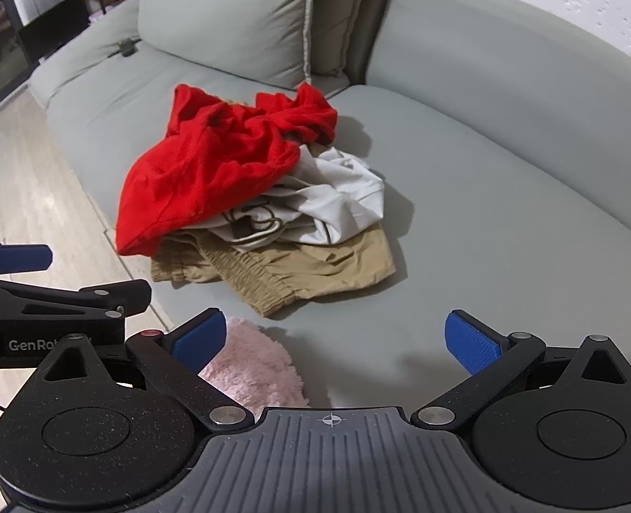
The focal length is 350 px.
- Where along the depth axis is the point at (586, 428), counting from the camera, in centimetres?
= 4.5
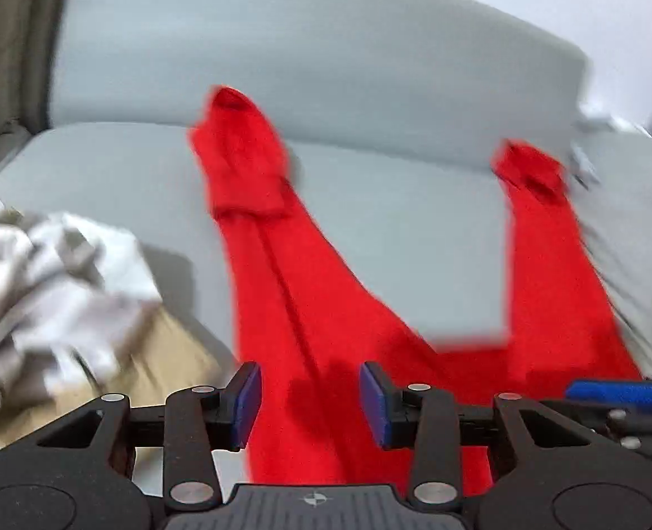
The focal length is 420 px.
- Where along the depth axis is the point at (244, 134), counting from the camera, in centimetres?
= 42.8
